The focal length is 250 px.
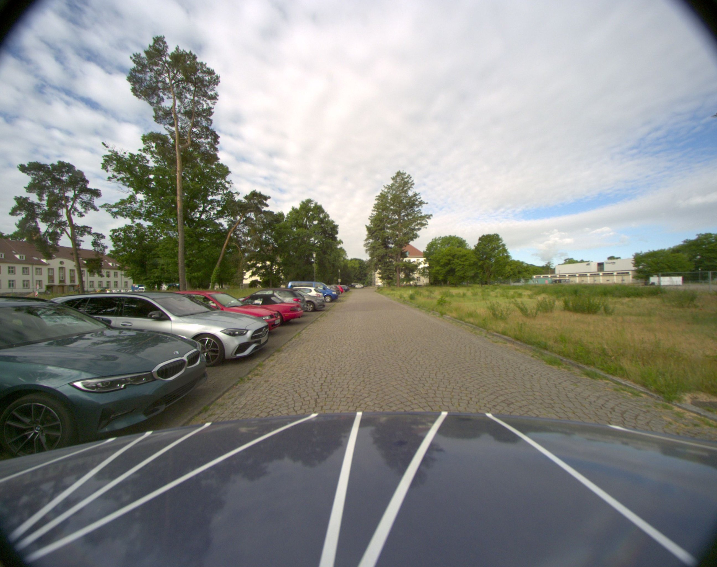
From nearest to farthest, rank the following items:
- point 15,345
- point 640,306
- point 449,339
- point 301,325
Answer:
point 15,345, point 449,339, point 301,325, point 640,306

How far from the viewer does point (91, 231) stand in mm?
41791

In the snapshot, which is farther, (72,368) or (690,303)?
(690,303)

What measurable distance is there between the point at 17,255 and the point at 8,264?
468 centimetres

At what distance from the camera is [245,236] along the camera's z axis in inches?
1874

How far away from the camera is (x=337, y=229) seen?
73.7 m

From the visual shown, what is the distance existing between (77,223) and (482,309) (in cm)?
6046

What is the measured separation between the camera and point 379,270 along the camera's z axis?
64508mm

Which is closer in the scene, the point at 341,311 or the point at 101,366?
the point at 101,366

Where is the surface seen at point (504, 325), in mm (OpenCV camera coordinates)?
(5095, 1394, 8846)

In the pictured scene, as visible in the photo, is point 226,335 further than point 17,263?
No

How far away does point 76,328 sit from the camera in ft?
12.0

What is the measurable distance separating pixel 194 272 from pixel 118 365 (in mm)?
49487

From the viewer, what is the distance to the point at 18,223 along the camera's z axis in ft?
115

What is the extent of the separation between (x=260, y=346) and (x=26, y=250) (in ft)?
396

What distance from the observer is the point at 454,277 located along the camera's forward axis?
220 ft

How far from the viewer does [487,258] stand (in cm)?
5148

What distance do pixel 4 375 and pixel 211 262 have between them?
5012cm

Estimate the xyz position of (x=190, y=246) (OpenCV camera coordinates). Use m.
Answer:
(-28.37, -6.61, 42.23)

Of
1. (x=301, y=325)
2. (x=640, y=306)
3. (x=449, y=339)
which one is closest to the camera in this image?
(x=449, y=339)

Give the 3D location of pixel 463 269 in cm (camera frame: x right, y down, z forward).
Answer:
(2578, -417, 6288)

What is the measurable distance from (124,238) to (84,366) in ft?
244

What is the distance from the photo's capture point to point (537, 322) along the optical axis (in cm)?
984
